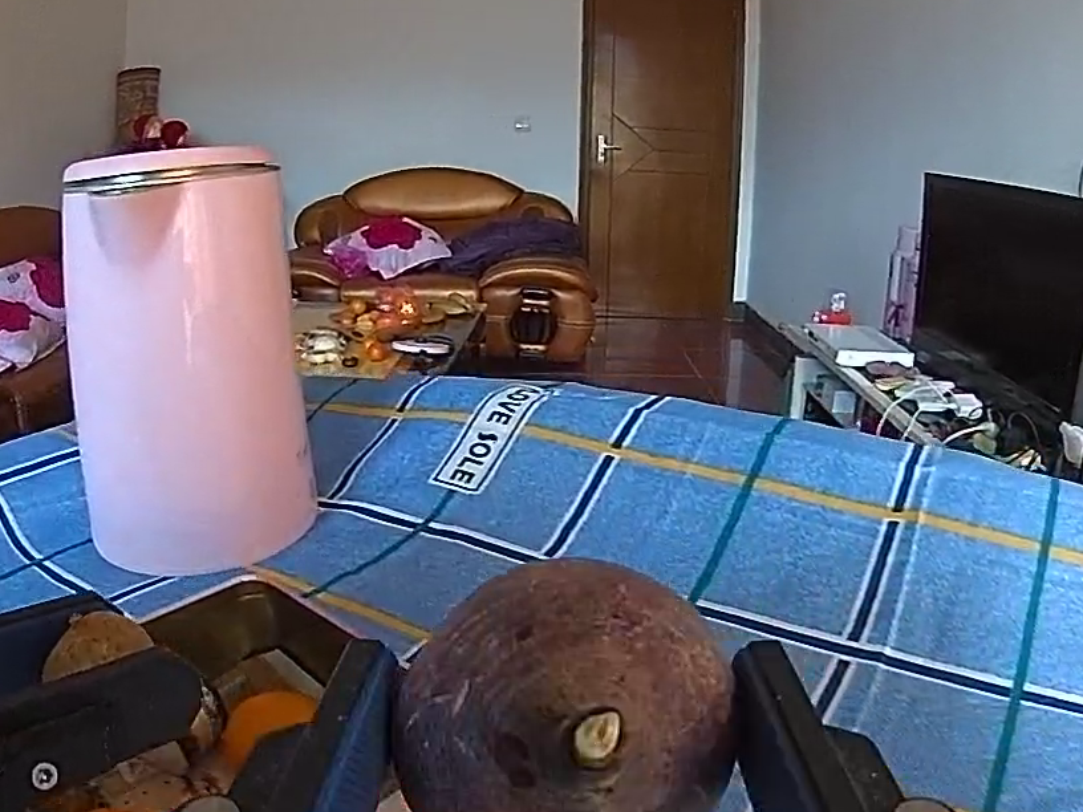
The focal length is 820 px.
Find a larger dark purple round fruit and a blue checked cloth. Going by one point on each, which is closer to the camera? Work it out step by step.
Larger dark purple round fruit: pixel (567, 726), depth: about 9.5 cm
Blue checked cloth: pixel (1015, 597), depth: about 33.0 cm
Depths: 9.5 < 33.0
Answer: larger dark purple round fruit
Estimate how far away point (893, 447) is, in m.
0.41
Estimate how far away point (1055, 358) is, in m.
1.42
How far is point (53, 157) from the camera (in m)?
3.31
